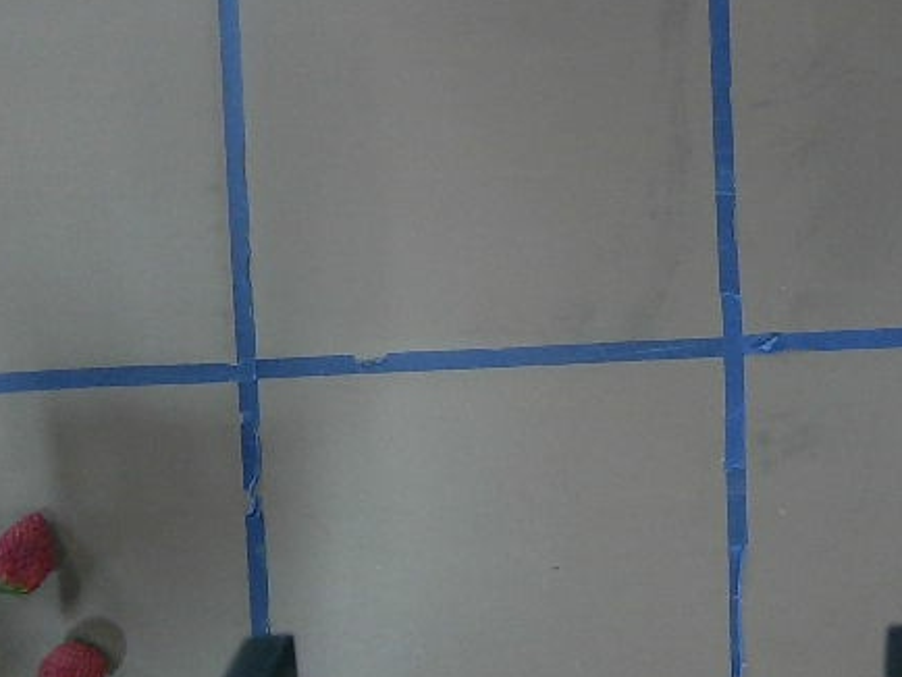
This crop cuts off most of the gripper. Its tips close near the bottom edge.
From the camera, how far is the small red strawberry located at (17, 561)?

459 mm

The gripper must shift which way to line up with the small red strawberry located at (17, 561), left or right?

Left

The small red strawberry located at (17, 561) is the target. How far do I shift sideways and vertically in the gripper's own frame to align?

251 mm to the left / 95 mm down

